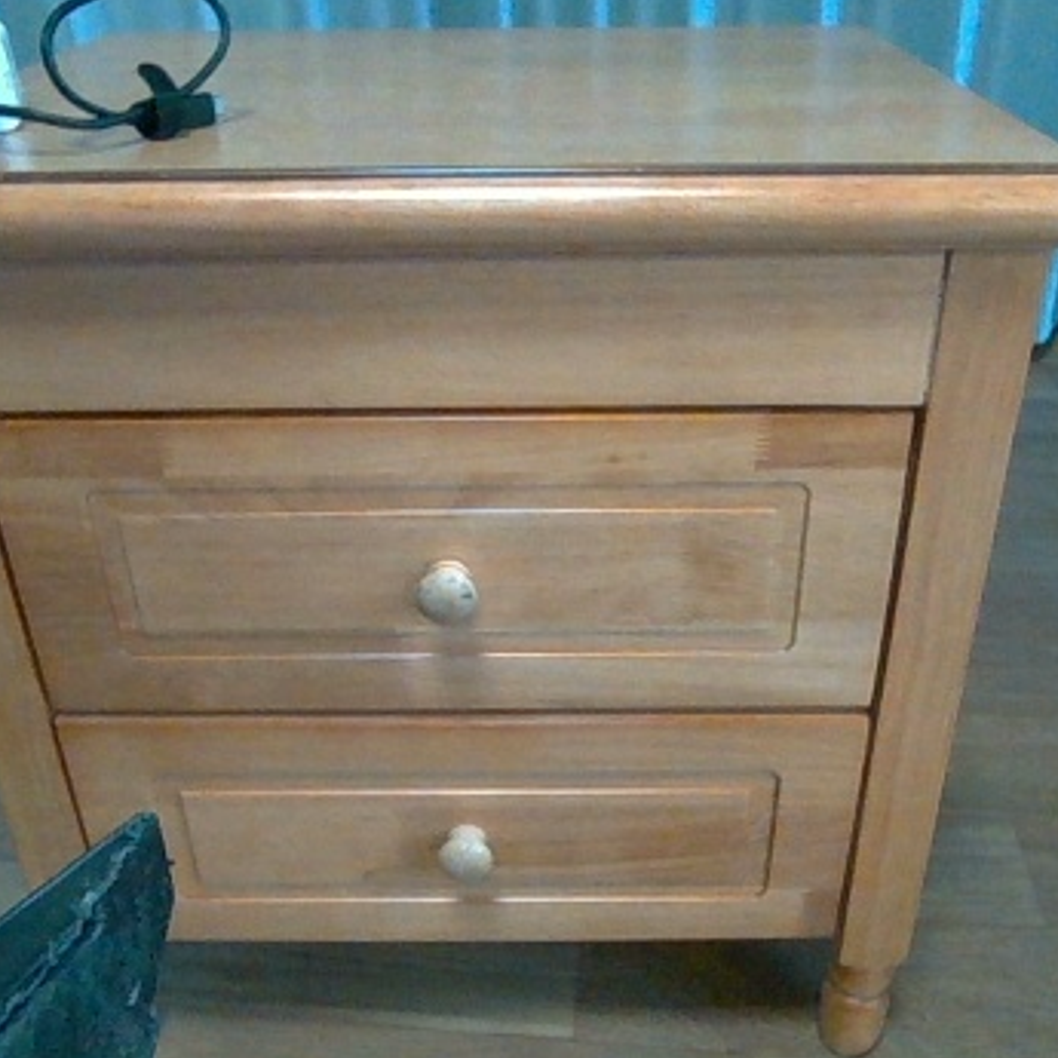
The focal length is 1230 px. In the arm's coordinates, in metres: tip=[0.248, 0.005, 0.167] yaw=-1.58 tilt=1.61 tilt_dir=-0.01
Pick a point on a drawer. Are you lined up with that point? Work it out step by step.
Drawer: pixel (203, 562)
Spot straight below the gripper: below the picture
Offset right in the picture ≈ -0.160 m
Offset up in the picture ≈ 0.371 m
Picture right, in the arm's axes = (cos(yaw), sin(yaw)) = (cos(-1.58), sin(-1.58)) = (-0.009, -1.000)
Picture up, in the arm's axes = (-sin(yaw), cos(yaw)) = (1.000, -0.009)
Move = offset right · picture right + offset up · picture up = -0.160 · (-0.009, -1.000) + 0.371 · (1.000, -0.009) = (0.372, 0.157) m
New position = tip + move = (0.248, 0.005) + (0.372, 0.157) = (0.620, 0.162) m
Distance to move = √(0.372² + 0.157²) = 0.404 m
Lined up (within 0.02 m)? 0.404 ≥ 0.02, so no
